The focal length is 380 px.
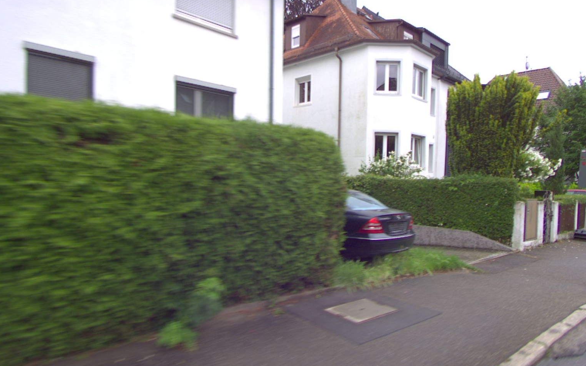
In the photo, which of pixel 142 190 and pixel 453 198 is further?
pixel 453 198

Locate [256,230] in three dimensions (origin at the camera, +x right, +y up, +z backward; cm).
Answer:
(-39, -49, -408)

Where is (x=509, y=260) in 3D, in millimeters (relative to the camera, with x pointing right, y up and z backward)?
(5695, -1966, -10103)

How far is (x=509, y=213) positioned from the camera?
10037 millimetres

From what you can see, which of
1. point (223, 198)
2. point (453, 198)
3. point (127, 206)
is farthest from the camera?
point (453, 198)

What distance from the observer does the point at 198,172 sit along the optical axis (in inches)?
137

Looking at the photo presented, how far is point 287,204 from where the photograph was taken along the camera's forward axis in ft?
14.4

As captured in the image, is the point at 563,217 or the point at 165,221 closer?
the point at 165,221

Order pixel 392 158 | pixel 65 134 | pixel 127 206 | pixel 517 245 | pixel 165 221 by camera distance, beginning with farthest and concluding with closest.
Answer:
pixel 392 158, pixel 517 245, pixel 165 221, pixel 127 206, pixel 65 134

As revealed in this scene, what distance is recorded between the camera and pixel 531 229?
1017 cm

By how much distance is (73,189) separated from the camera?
2.83m

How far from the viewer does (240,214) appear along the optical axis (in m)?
3.89

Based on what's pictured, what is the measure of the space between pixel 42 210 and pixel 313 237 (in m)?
2.98

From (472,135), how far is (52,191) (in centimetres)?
1063

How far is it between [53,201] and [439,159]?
21822 millimetres

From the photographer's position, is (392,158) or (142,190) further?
(392,158)

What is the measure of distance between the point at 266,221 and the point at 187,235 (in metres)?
0.94

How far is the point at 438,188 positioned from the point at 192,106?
727 centimetres

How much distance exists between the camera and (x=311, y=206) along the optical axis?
469 centimetres

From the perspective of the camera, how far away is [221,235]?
375 centimetres

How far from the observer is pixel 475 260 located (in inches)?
326

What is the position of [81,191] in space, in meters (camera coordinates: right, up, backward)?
(-1.59, -0.07, -2.87)

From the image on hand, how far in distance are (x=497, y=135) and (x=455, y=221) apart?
2569 mm
